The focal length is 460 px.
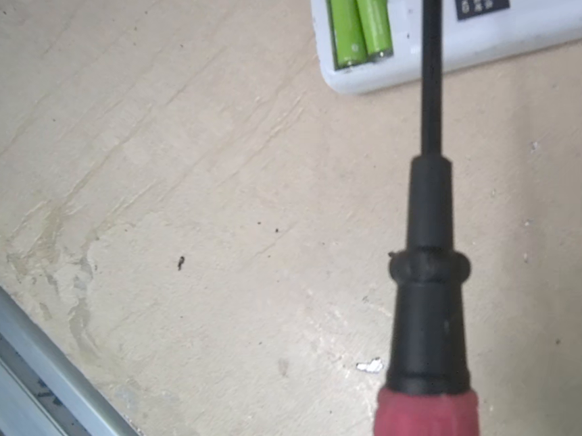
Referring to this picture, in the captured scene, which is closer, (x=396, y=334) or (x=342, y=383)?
(x=396, y=334)

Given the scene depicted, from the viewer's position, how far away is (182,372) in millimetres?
202

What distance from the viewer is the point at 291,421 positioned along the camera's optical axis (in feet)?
0.578

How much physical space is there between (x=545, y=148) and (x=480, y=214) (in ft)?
0.101

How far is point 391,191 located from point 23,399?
0.620 ft

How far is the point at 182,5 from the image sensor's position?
0.223m

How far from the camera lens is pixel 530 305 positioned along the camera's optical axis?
0.452ft

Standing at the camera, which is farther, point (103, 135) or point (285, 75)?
point (103, 135)

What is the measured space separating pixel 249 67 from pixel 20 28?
128 millimetres

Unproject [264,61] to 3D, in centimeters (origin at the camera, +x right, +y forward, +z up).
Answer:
(-0.8, 19.9, 6.0)

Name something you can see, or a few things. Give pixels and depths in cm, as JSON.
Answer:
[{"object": "screwdriver", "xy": [430, 228], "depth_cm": 8.7}]

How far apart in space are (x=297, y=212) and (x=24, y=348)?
5.69 inches

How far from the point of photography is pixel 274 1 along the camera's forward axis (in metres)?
0.200

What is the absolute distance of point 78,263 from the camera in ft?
0.768

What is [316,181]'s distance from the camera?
0.182m

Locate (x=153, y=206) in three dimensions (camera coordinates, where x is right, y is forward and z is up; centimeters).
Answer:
(-5.3, 21.8, 0.4)

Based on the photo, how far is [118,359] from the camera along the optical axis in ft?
0.715

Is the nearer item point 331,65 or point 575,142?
point 575,142
